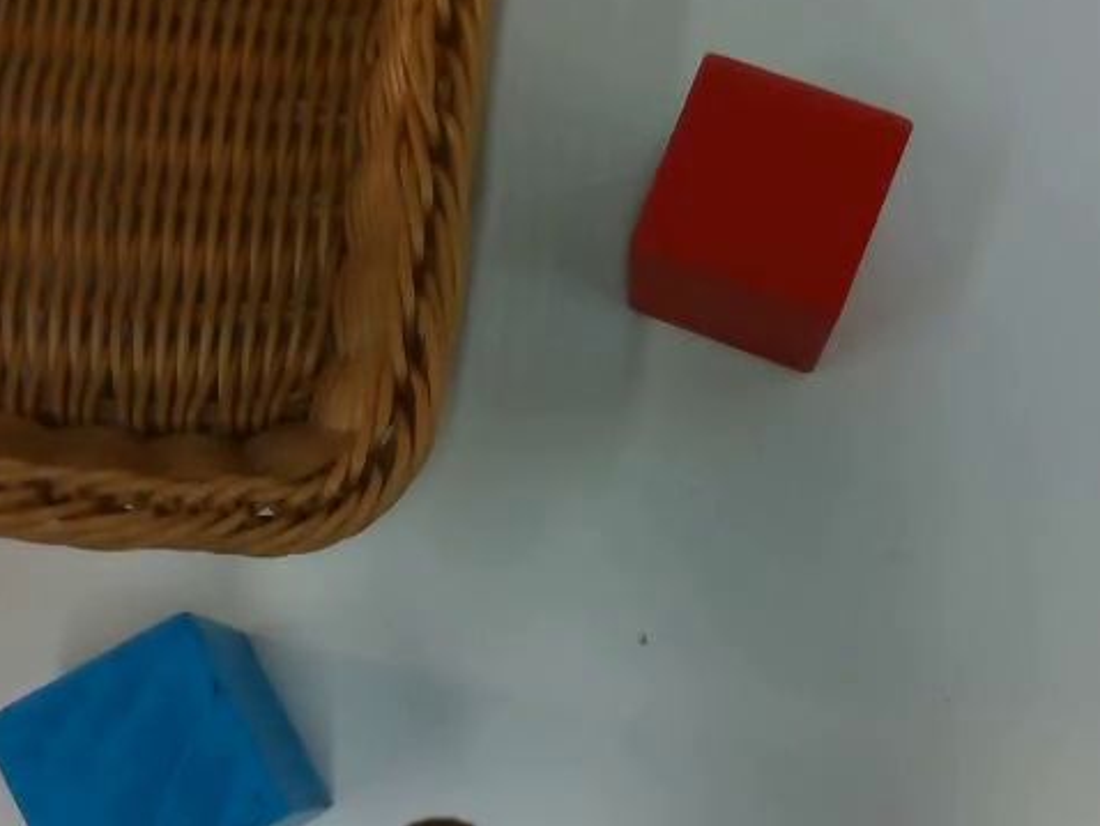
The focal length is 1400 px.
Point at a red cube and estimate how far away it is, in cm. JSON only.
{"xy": [778, 166], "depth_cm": 30.8}
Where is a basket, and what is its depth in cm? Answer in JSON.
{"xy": [139, 251], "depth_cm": 34.6}
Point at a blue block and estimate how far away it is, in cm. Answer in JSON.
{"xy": [155, 762], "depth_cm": 29.3}
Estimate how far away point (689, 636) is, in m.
0.34
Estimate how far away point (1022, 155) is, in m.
0.36
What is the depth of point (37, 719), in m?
0.29
